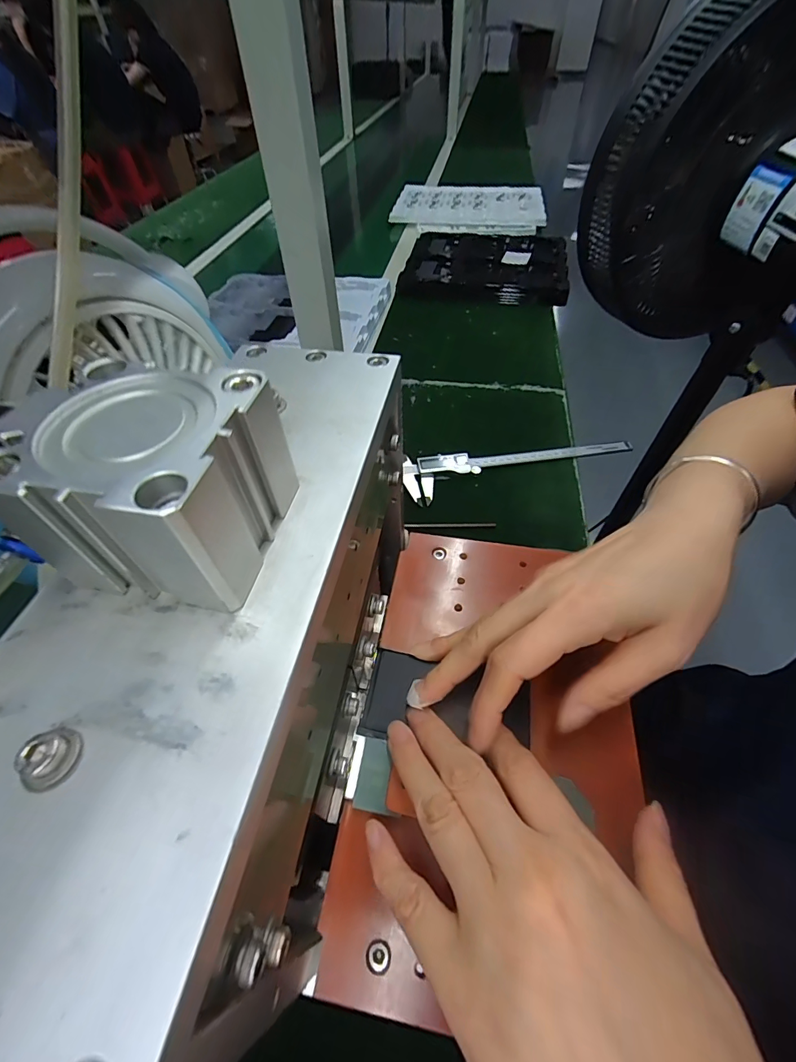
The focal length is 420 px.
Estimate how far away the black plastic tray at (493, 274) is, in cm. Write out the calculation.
Opposite edges: (399, 276), (569, 284)
Actual size: about 36.2 cm
Size in pixels = sqrt((569 - 399)^2 + (284 - 276)^2) = 170 px
Distance = focal length * actual size / size in pixels = 420 * 36.2 / 170 = 89.4 cm
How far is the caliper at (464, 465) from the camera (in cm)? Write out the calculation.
Opposite edges: (401, 472), (631, 450)
Actual size: about 27.5 cm
Size in pixels = sqrt((631 - 401)^2 + (472 - 450)^2) = 231 px
Distance = focal length * actual size / size in pixels = 420 * 27.5 / 231 = 50.0 cm
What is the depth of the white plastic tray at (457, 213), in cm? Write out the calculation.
Opposite edges: (391, 209), (545, 212)
Actual size: about 40.7 cm
Size in pixels = sqrt((545 - 391)^2 + (212 - 209)^2) = 154 px
Distance = focal length * actual size / size in pixels = 420 * 40.7 / 154 = 111.0 cm
